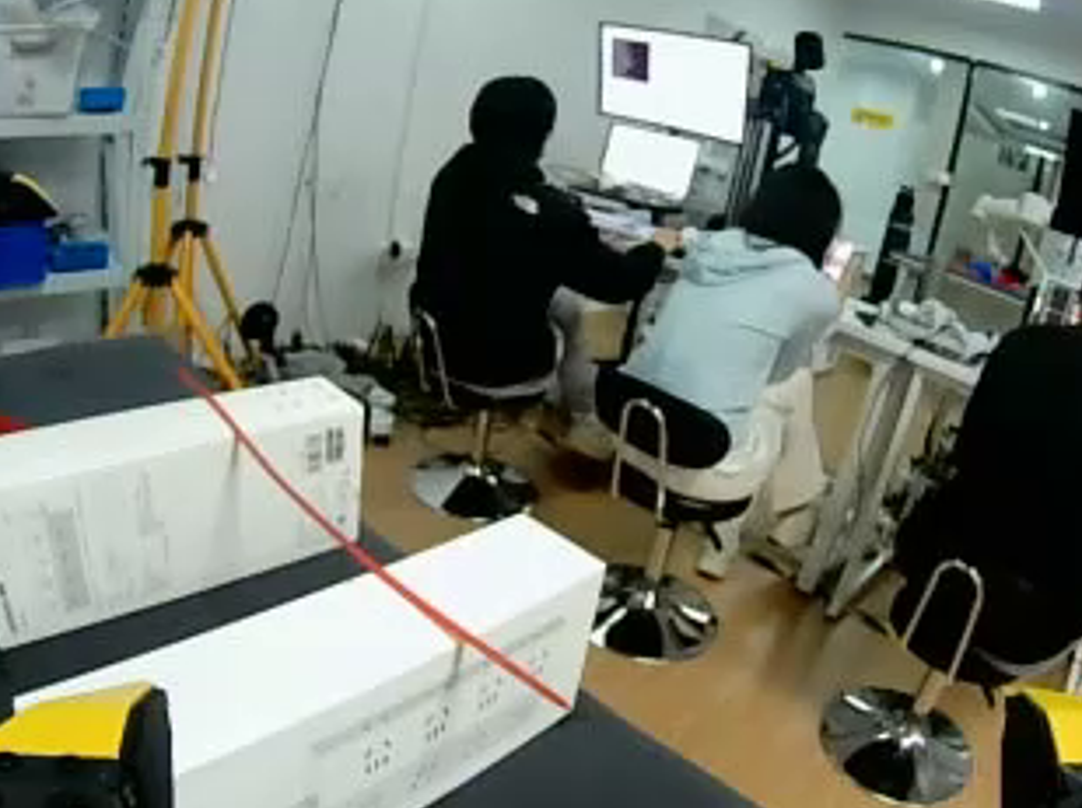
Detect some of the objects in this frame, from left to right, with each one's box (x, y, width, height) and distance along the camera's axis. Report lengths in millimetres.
black stool: [410, 308, 143, 213]; 2126 mm
black stool: [592, 367, 161, 298]; 1379 mm
computer monitor: [599, 24, 150, 119]; 2341 mm
computer monitor: [602, 122, 98, 81]; 2550 mm

